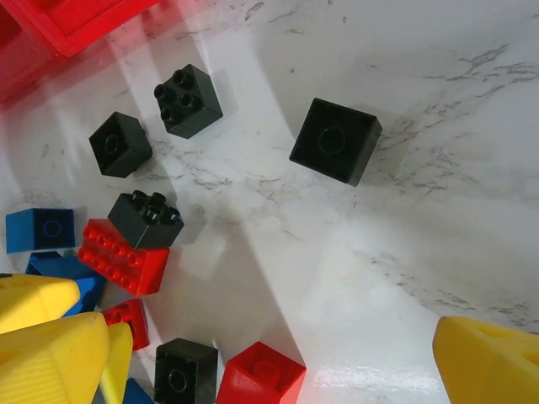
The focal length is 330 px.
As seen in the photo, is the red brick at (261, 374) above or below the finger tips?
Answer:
below
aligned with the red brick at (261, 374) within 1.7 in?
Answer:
no
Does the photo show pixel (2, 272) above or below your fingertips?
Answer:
above
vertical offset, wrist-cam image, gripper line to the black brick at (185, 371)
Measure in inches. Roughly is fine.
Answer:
4 in down
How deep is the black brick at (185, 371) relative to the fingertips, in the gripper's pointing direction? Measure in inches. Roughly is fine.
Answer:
2 in
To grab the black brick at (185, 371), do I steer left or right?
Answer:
left
